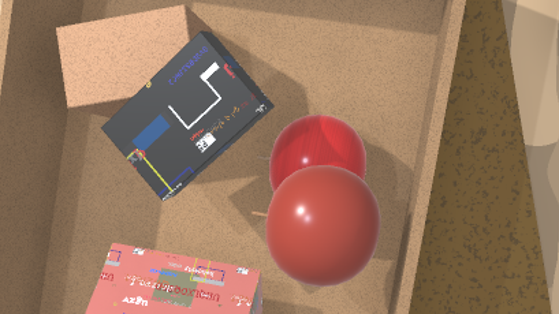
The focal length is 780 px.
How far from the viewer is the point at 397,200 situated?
1.988ft

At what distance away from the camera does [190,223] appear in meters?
0.626

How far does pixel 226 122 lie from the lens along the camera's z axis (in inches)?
19.83

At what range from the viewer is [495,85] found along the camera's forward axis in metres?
0.602

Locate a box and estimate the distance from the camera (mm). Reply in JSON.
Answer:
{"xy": [120, 55], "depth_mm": 542}

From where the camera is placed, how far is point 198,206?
62.5cm

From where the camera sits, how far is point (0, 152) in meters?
0.536
